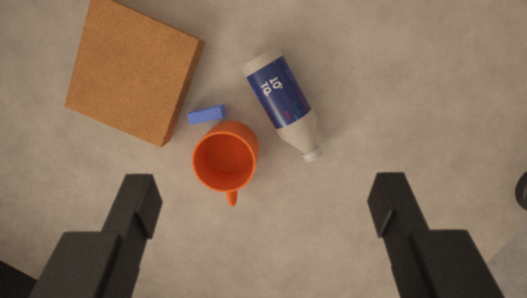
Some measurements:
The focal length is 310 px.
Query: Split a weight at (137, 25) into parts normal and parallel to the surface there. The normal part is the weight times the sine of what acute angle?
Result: 90°
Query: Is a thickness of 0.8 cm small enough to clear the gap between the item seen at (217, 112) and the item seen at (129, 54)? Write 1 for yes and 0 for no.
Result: 1
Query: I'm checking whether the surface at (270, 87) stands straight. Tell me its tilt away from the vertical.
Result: 81°
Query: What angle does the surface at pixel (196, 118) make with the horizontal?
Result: 0°
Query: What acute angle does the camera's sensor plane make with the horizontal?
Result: 17°
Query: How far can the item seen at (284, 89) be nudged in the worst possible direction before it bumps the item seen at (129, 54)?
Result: 6.6 cm
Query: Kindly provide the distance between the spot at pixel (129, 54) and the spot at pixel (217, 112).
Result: 14.6 cm
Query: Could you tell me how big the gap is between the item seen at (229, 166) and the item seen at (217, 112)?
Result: 1.0 cm
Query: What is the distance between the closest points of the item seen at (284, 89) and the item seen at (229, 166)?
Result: 3.7 cm
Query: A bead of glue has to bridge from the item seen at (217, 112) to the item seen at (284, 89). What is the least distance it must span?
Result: 5.4 cm
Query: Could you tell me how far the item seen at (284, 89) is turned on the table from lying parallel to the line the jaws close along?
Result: 60°
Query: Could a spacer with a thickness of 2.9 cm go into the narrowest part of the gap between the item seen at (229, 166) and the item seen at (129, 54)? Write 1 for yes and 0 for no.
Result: 1
